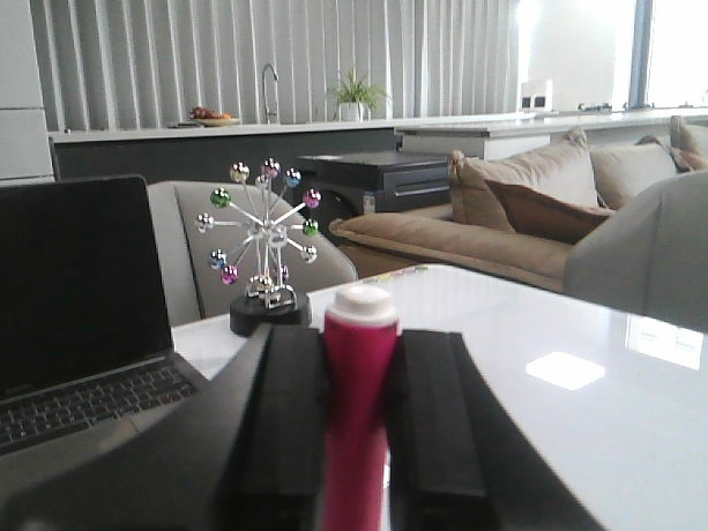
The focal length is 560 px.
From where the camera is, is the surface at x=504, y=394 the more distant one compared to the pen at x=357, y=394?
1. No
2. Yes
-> 2
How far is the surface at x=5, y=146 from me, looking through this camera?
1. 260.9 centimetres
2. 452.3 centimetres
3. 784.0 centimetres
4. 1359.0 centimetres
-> 1
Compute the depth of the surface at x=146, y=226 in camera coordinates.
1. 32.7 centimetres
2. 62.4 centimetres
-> 2
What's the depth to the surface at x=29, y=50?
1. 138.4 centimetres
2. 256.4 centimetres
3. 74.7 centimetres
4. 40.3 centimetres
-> 2
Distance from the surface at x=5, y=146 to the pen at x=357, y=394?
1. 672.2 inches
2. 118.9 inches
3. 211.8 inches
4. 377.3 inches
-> 2
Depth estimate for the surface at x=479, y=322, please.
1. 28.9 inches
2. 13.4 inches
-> 1
